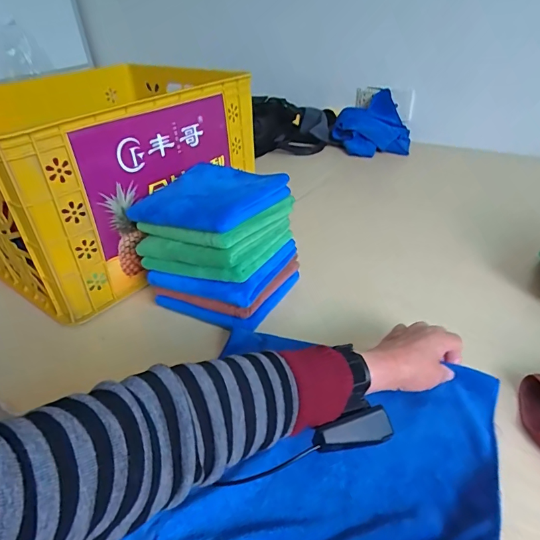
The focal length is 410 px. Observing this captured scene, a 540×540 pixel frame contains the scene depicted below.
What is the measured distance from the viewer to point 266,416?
31.8 cm

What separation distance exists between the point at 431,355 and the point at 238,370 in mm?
213

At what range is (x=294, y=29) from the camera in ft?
3.953

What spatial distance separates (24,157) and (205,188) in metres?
0.220

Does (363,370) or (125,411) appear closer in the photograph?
(125,411)

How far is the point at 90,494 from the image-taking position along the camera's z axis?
0.223m

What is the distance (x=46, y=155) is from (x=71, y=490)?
428 mm

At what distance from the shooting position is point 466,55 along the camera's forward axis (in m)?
1.264

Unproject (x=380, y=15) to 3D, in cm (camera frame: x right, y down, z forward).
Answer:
(38.2, -88.0, 140.8)

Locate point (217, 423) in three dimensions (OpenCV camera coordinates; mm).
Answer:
(-38, 111, 293)

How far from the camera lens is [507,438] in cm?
42.2

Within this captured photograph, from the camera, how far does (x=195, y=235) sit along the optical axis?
523 mm

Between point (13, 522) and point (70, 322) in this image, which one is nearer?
point (13, 522)

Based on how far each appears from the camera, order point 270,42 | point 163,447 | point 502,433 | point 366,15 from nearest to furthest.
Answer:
point 163,447
point 502,433
point 270,42
point 366,15

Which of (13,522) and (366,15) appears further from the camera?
(366,15)

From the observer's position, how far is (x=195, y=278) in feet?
1.860

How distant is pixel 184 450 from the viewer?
277mm

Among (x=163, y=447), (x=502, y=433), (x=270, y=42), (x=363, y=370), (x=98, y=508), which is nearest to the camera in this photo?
(x=98, y=508)

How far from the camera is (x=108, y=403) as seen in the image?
257 mm

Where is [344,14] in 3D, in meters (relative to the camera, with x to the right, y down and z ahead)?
(0.239, -0.825, 1.313)

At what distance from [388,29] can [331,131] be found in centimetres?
50.2

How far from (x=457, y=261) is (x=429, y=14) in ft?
4.014

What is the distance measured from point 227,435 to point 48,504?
122mm
